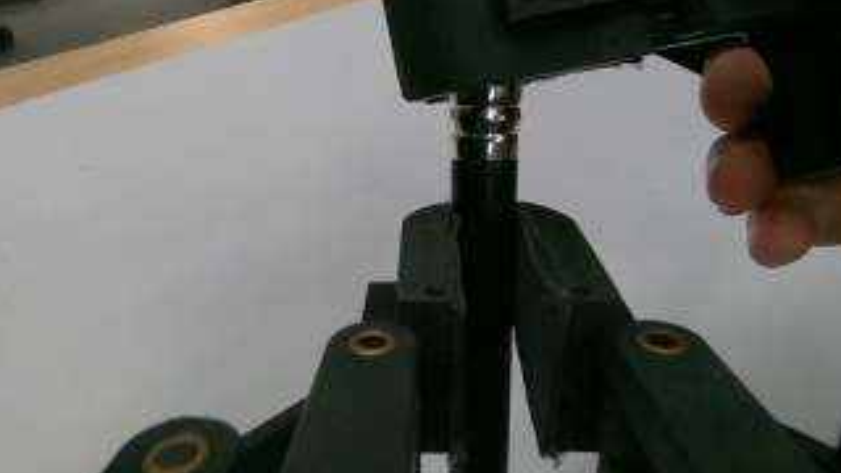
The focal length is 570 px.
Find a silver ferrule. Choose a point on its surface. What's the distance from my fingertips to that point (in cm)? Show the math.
Where the fingertips would meet: pixel (475, 259), depth ~ 11.4 cm
Silver ferrule: pixel (484, 114), depth ~ 8.7 cm
Ahead = object depth - fingertip depth = 8.7 - 11.4 = -2.7 cm
Right of the fingertips ~ -0.1 cm
Down from the fingertips ~ -2.4 cm
Total distance = sqrt(ahead**2 + right**2 + down**2) = sqrt((-2.7)**2 + (-0.1)**2 + (-2.4)**2) = 3.6 cm
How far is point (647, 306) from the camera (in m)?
0.263
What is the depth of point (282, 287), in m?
0.262
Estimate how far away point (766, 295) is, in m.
0.270
